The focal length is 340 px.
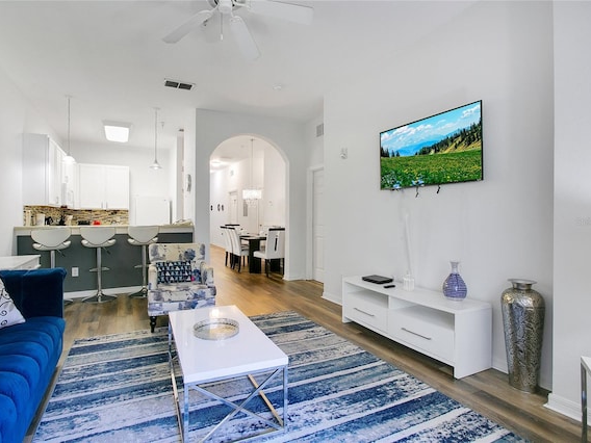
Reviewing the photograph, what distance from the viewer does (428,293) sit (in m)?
3.03

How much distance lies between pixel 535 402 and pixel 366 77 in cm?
341

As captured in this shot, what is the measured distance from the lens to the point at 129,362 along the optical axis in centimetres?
267

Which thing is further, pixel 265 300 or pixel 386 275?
pixel 265 300

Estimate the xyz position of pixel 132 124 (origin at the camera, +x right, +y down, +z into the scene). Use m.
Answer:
(-2.99, -1.78, 6.06)

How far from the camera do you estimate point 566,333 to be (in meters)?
2.10

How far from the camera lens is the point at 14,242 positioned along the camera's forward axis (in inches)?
165

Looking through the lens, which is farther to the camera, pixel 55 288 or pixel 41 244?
pixel 41 244

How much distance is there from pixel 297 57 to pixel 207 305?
2747 mm

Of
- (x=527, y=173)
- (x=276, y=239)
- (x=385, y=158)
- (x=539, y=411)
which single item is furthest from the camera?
(x=276, y=239)

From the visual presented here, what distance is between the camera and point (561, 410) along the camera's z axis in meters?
2.10

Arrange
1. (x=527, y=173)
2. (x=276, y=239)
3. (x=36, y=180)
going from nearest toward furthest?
(x=527, y=173), (x=36, y=180), (x=276, y=239)

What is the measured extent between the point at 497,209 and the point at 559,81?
3.09ft

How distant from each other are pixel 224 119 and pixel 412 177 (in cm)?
337

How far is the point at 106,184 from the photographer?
7410 millimetres

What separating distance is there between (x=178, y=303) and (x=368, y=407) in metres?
1.99

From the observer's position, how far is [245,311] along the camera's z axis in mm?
4133

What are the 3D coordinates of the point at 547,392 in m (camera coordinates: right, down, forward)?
(1.69, 1.15, 2.34)

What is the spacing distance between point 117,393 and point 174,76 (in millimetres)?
3426

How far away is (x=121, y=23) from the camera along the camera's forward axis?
289 cm

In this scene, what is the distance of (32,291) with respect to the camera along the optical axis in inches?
91.9

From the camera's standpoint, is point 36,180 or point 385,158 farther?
point 36,180

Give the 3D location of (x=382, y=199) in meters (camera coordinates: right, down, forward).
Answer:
(0.94, -0.24, 3.73)
